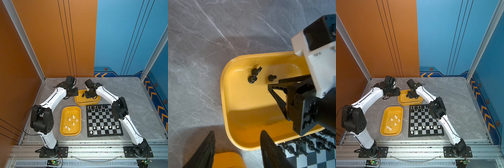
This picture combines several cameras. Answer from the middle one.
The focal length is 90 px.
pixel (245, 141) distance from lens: 187 mm
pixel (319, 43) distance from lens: 130 mm
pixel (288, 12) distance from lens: 289 mm
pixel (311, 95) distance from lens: 139 mm
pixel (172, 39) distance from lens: 186 mm
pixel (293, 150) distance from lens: 255 mm
